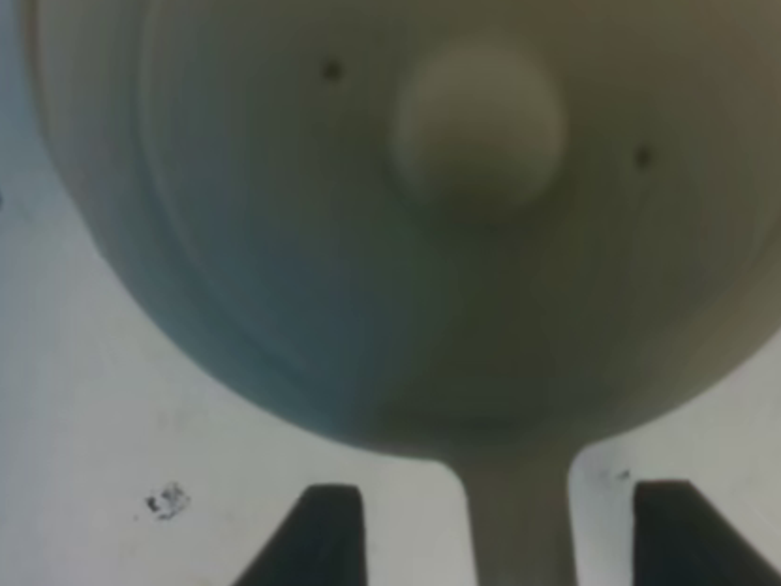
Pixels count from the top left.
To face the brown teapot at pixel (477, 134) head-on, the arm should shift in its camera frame up.
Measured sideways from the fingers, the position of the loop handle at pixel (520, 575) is 0.3 cm right.
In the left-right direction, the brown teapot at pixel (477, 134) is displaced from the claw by 0.2 cm left.
